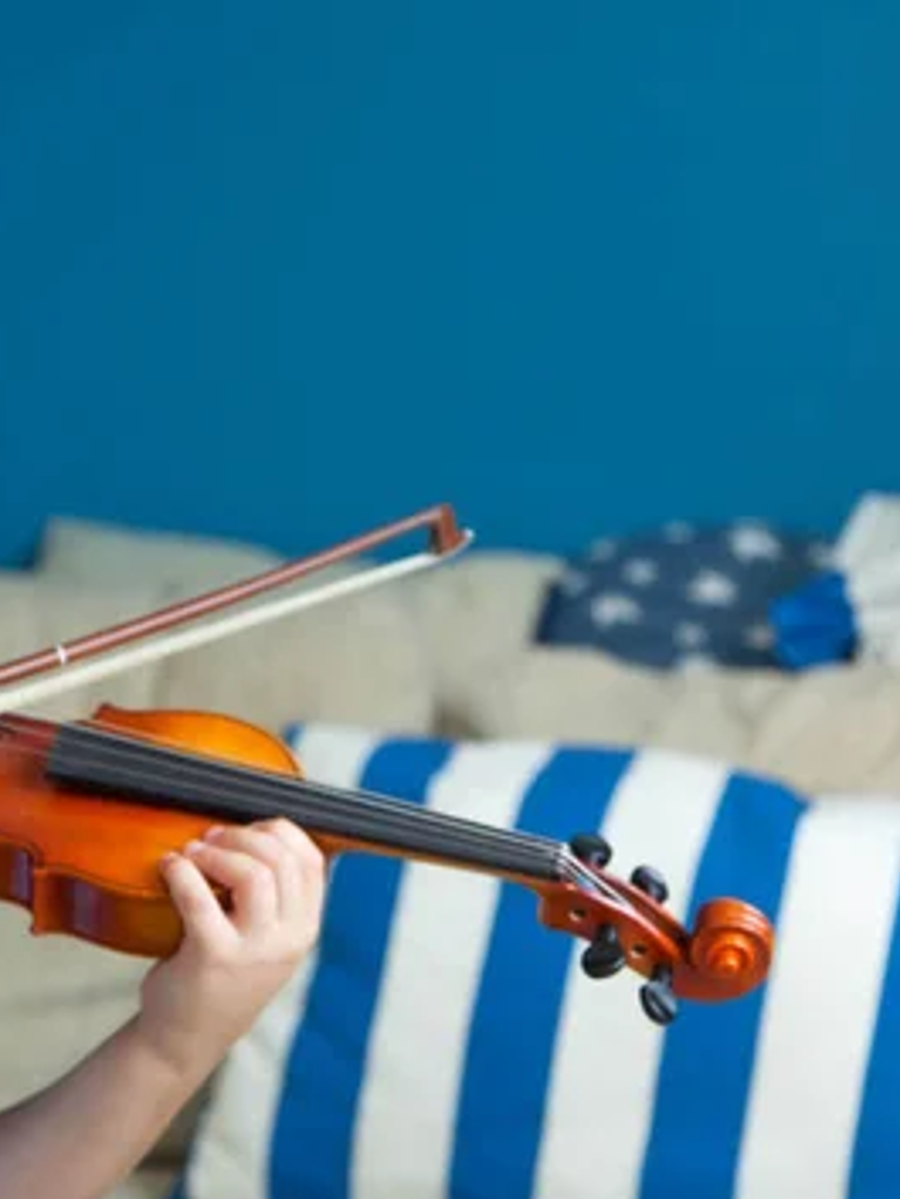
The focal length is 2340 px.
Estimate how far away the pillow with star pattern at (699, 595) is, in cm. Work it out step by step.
Edges: (554, 578), (815, 576)
Physical size ≈ 24.0 cm
Size in the image = √((815 − 554)² + (578 − 576)²) = 261 px
Depth = focal length × physical size / size in the image = 2340 × 24.0 / 261 = 215.2 cm
